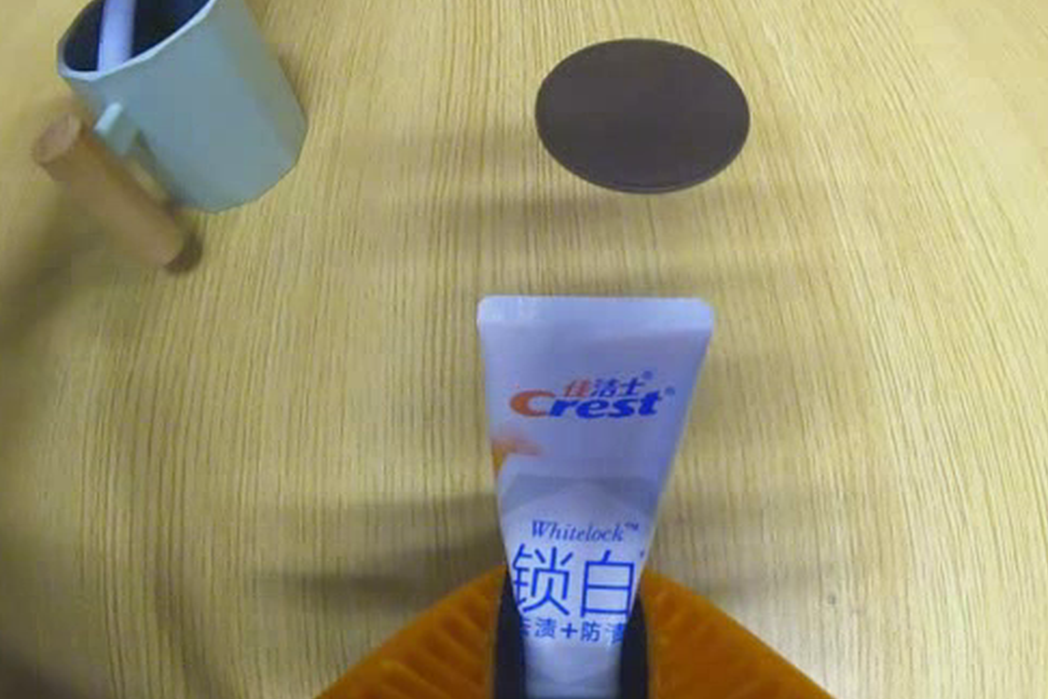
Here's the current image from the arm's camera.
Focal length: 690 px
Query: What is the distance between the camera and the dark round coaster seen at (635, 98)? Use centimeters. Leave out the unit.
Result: 30.2
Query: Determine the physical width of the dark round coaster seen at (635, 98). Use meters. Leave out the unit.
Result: 0.095
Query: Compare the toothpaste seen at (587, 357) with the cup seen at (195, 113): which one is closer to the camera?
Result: toothpaste
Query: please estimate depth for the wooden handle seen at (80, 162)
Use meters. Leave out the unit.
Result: 0.184
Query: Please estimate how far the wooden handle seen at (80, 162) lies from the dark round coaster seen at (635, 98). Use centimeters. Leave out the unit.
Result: 23.1
